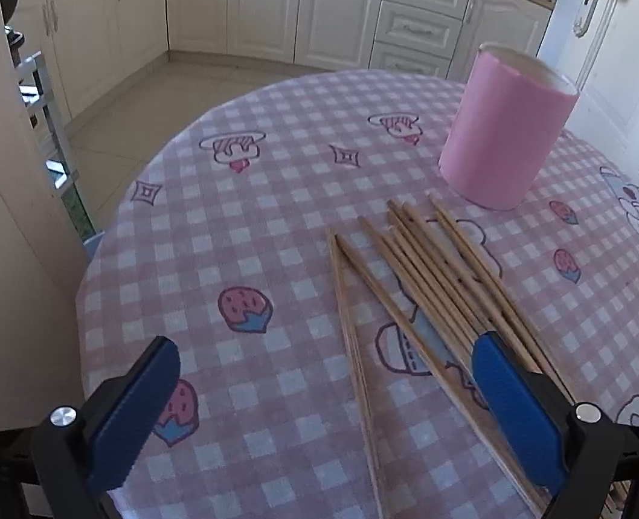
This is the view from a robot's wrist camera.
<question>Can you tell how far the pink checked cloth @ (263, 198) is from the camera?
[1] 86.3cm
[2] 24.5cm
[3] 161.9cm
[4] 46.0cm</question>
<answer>[2] 24.5cm</answer>
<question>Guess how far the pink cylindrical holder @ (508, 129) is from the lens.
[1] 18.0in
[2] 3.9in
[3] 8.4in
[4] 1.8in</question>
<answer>[3] 8.4in</answer>
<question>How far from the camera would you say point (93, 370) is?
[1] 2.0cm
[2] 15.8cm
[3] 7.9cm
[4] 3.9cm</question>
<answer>[2] 15.8cm</answer>
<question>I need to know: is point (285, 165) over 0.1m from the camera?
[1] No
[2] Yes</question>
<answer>[2] Yes</answer>
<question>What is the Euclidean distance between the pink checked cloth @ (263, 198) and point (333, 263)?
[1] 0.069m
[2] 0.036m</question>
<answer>[1] 0.069m</answer>
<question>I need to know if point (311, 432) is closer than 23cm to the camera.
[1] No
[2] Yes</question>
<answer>[2] Yes</answer>
